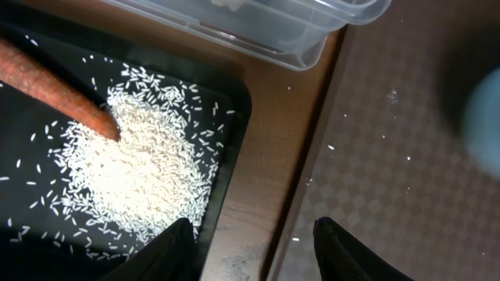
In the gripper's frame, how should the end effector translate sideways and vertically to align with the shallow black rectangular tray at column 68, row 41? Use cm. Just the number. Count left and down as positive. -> 15.0, -5.5
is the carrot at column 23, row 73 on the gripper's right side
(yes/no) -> No.
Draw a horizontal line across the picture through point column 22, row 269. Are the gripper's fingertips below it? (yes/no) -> No.
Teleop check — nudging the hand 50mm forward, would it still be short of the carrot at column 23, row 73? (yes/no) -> Yes.
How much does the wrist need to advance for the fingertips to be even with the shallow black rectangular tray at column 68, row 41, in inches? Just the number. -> 5.8
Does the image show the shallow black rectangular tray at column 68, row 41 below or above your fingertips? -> Above.
